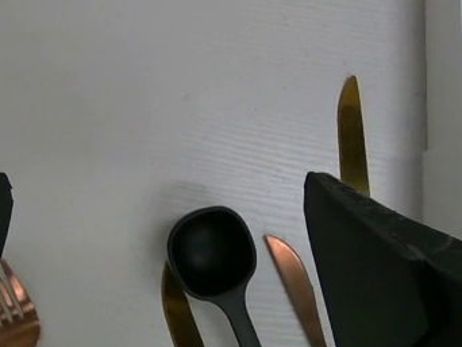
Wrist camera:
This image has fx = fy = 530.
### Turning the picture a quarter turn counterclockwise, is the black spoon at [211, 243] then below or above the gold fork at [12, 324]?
Above

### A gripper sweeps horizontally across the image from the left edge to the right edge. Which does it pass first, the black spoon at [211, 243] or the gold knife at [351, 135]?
The black spoon

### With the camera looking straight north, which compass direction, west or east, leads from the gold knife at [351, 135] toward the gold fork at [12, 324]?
West

